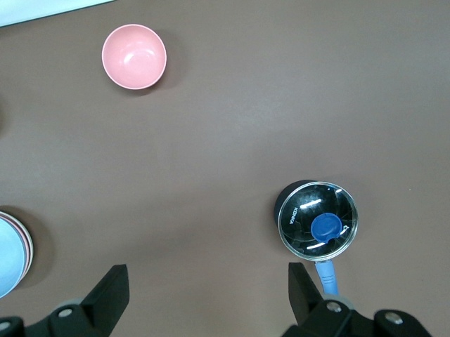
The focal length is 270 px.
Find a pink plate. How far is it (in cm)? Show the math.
Location: (133, 53)
Opposite edges: (134, 24), (134, 89)
Apparent size = 89 − 24 = 65 px
True size ≈ 13.4 cm
Distance = focal length × true size / apparent size = 270 × 13.4 / 65 = 55.7 cm
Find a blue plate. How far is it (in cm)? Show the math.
Location: (13, 259)
Opposite edges: (13, 227), (13, 288)
Apparent size = 288 − 227 = 61 px
True size ≈ 13.7 cm
Distance = focal length × true size / apparent size = 270 × 13.7 / 61 = 60.6 cm
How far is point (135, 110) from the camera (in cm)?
62.8
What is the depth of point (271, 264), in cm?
66.2
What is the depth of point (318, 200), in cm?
56.8
